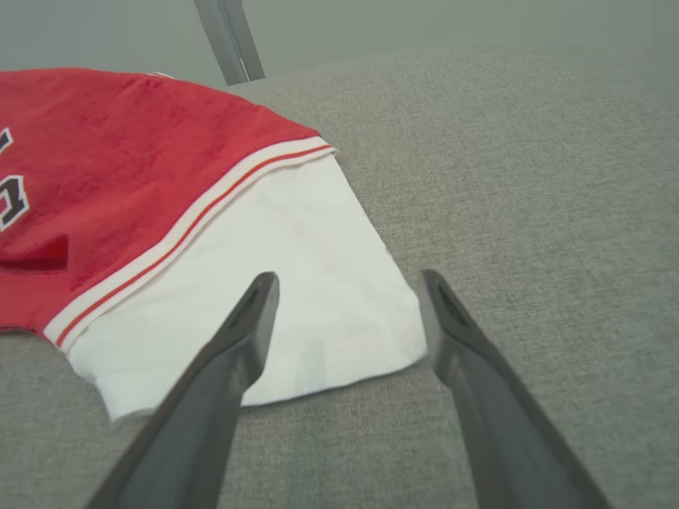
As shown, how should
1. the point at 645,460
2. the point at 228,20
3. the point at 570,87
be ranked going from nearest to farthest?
1. the point at 645,460
2. the point at 570,87
3. the point at 228,20

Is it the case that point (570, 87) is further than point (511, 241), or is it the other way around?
point (570, 87)

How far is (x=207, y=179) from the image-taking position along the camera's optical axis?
0.576ft

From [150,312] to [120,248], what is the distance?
40mm

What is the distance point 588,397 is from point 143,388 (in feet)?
0.493

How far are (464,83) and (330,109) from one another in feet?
0.312

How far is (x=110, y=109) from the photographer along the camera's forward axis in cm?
18.0

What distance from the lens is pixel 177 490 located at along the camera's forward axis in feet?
0.184

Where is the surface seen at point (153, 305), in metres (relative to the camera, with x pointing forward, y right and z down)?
(0.148, -0.080, 0.022)

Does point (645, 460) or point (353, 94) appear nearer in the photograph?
point (645, 460)

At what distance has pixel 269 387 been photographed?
124mm

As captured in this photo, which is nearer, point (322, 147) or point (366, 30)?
point (322, 147)

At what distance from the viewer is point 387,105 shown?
0.235m

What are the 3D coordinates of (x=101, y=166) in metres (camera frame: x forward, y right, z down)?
(0.175, -0.123, -0.046)

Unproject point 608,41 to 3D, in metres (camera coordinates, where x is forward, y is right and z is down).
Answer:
(0.260, 0.208, -0.165)

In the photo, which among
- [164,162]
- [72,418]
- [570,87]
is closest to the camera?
[72,418]

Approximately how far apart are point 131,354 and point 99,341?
1.7cm

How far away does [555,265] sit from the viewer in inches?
5.35

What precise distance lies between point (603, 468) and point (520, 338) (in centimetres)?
4.1

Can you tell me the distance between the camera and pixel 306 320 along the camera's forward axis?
137 mm

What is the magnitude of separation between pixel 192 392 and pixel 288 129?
0.520 feet

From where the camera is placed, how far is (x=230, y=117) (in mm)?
189

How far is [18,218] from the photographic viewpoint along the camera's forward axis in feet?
0.544
